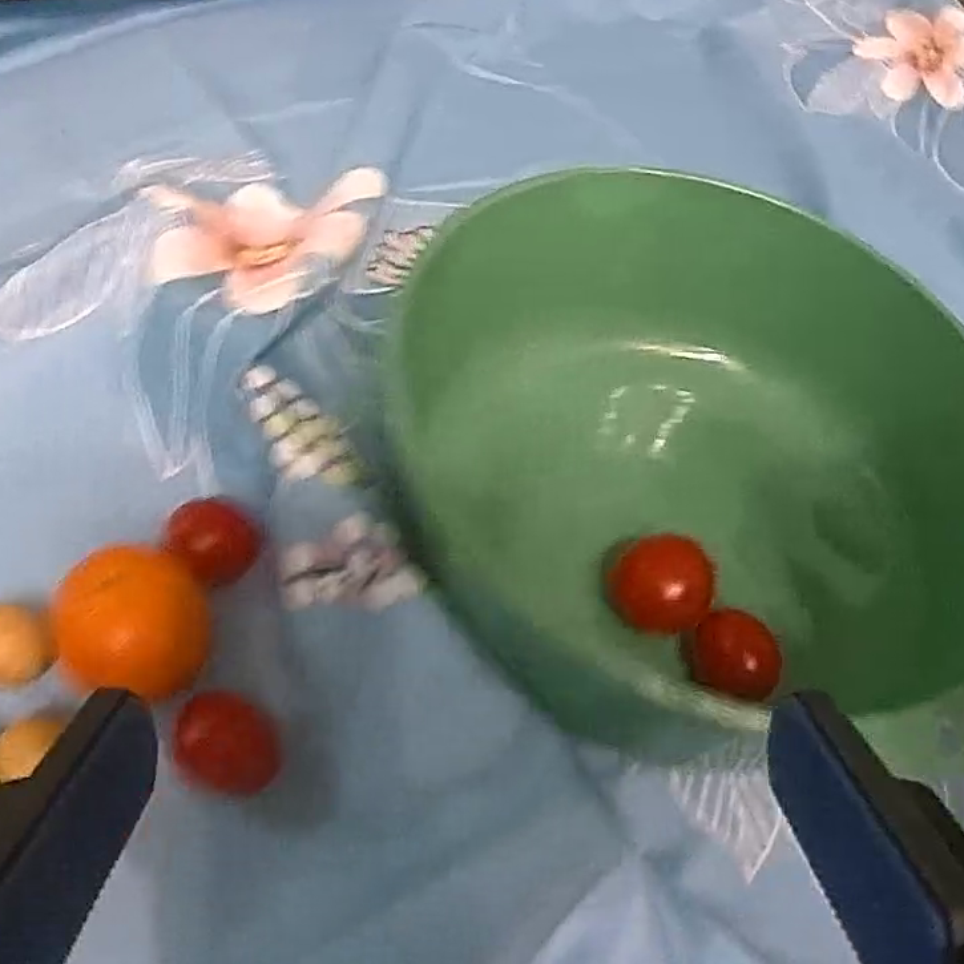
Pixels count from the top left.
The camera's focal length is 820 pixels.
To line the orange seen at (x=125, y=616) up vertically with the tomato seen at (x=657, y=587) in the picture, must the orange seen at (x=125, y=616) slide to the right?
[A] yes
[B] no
[A] yes

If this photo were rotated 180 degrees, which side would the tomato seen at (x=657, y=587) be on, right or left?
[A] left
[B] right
[A] left

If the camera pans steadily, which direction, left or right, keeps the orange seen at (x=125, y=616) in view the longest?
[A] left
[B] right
[A] left

